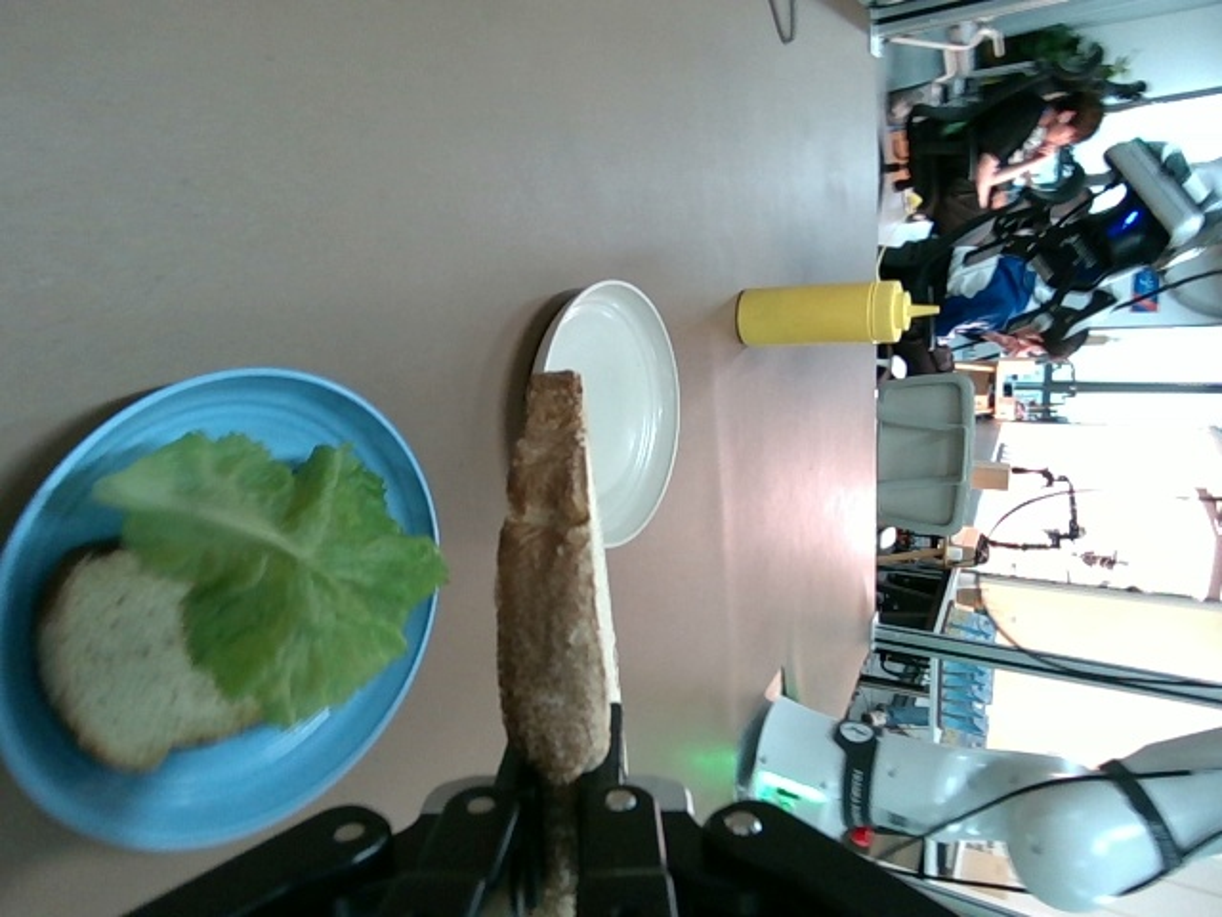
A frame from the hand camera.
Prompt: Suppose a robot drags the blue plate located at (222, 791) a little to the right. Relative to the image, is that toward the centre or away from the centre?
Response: toward the centre

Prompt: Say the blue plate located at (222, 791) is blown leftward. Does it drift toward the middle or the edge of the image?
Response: the edge

